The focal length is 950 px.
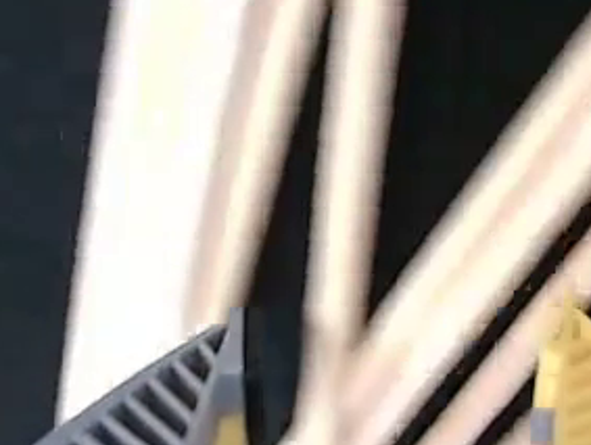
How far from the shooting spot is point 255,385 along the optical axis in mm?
133

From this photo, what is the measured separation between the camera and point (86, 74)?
0.124 metres

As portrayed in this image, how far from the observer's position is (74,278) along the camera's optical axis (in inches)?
5.17

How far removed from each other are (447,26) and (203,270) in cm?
4.5

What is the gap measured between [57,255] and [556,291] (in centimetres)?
6.7

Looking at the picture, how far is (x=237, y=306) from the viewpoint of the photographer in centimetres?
13.0

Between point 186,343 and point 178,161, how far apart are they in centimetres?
2.3

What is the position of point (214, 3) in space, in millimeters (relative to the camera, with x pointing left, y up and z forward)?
(10, 27, 118)

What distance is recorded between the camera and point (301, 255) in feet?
0.418

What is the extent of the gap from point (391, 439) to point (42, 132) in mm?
63

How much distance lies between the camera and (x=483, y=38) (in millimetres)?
118

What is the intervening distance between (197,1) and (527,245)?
5.3 centimetres

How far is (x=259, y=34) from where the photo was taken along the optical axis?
0.119 metres

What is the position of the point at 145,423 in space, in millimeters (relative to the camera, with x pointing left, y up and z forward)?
(17, -22, 105)

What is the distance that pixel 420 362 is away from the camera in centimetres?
12.9

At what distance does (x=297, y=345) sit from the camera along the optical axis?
131 mm

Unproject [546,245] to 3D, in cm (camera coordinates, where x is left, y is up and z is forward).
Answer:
(-3.3, -0.3, 12.3)

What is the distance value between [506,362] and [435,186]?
26 millimetres
